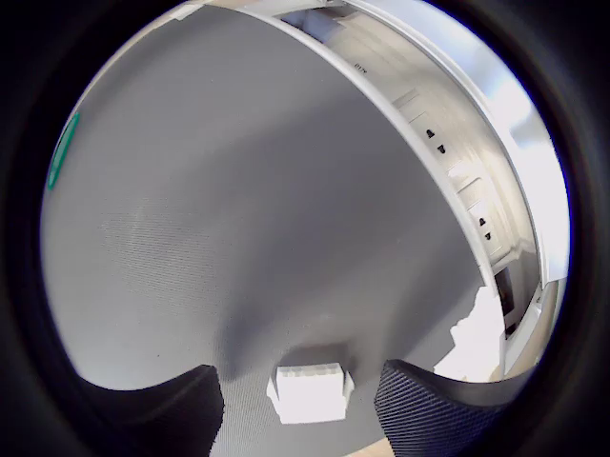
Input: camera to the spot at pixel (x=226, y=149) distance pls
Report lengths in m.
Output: The spot at pixel (x=226, y=149) sits about 0.088 meters away.
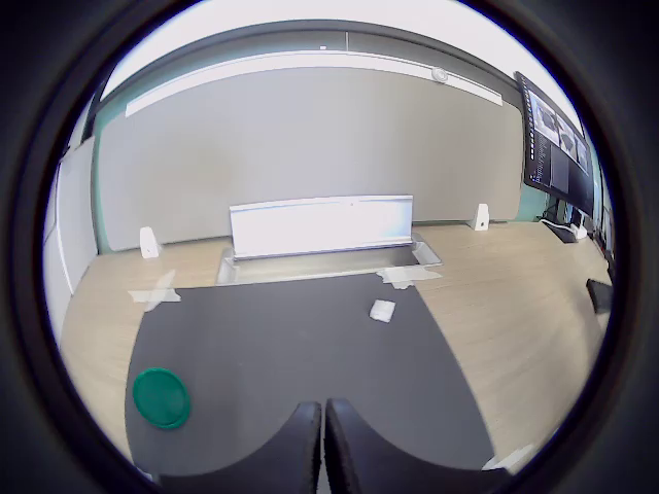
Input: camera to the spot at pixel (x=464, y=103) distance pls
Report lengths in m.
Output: The spot at pixel (x=464, y=103) sits about 0.412 meters away.
